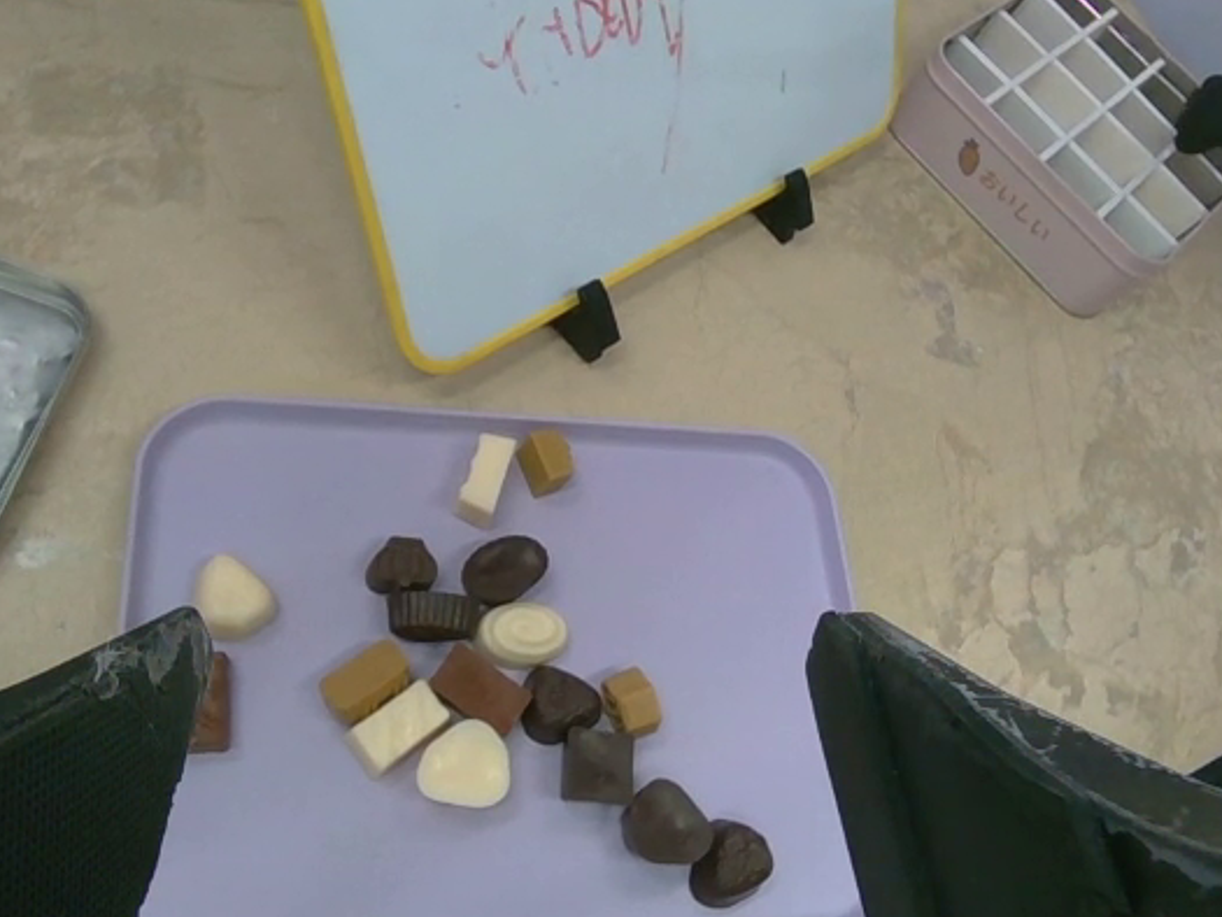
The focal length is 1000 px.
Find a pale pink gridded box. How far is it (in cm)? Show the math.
Position in the image: (1036, 115)
Edge pixels: (964, 29), (1179, 245)
Span in pixels = √((1179 − 964)² + (245 − 29)²) = 305 px
Physical span ≈ 18.0 cm
Depth = focal length × physical span ÷ span in pixels = 1000 × 18.0 ÷ 305 = 59.0 cm
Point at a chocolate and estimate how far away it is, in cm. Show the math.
Position in the image: (503, 571)
Edge pixels: (475, 597), (532, 540)
Span in pixels = √((532 − 475)² + (597 − 540)²) = 81 px
Physical span ≈ 3.2 cm
Depth = focal length × physical span ÷ span in pixels = 1000 × 3.2 ÷ 81 = 39.5 cm
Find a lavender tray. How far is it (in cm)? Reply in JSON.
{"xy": [338, 885], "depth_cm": 35.3}
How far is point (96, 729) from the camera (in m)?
0.112
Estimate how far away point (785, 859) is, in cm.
40.6
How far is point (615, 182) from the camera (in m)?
0.451
